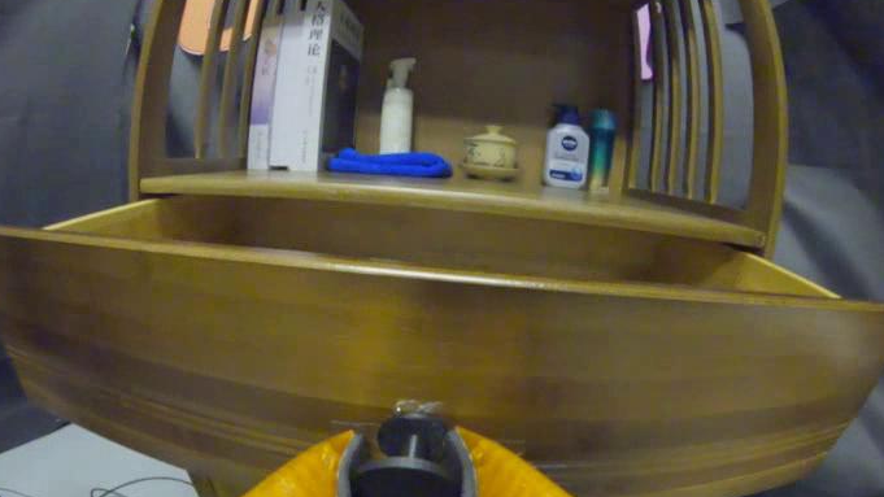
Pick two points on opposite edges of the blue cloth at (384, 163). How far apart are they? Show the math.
Real size: about 14.5 cm
Edges: (327, 162), (451, 166)
Apparent size = sqrt((451 - 327)^2 + (166 - 162)^2) = 124 px
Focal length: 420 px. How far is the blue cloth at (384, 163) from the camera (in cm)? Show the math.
Distance from the camera = focal length * real size / apparent size = 420 * 14.5 / 124 = 49.1 cm
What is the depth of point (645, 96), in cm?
49.3
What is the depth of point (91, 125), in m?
0.838
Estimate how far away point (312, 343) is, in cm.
13.5
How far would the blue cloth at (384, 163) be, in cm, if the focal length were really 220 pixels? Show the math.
Distance from the camera = focal length * real size / apparent size = 220 * 14.5 / 124 = 25.7 cm
